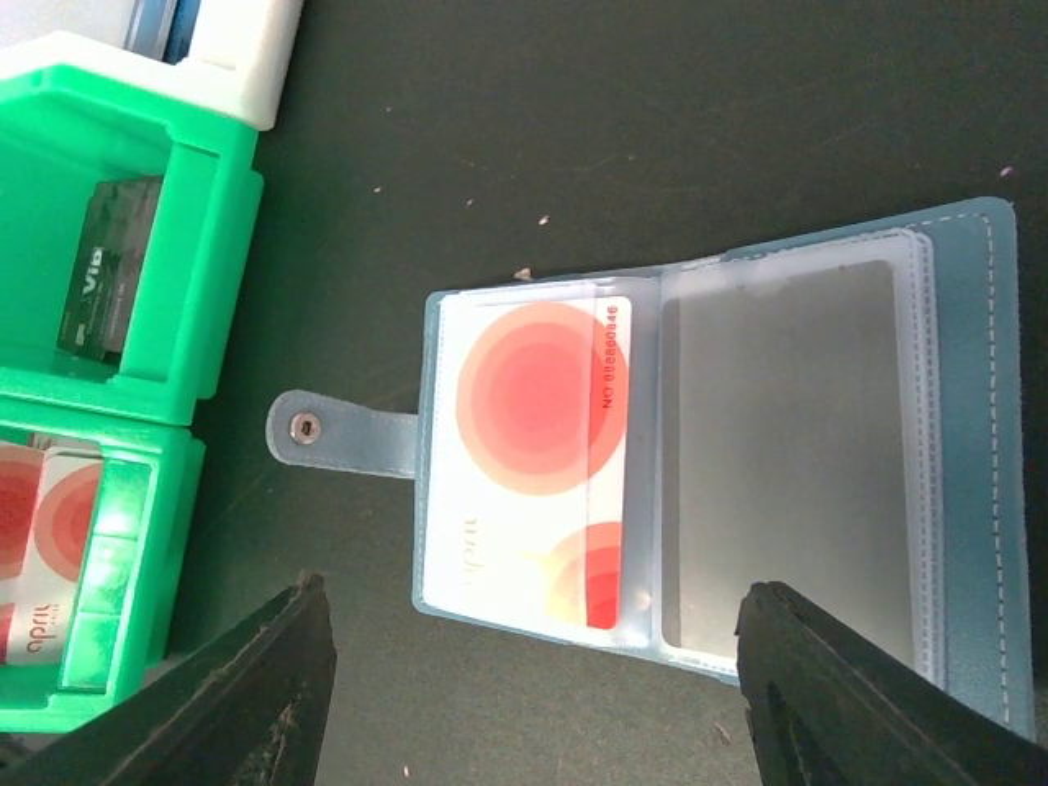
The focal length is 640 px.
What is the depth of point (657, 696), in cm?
16.3
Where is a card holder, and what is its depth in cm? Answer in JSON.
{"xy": [786, 444], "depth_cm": 14.4}
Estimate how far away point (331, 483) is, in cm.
23.8
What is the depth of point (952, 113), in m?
0.14
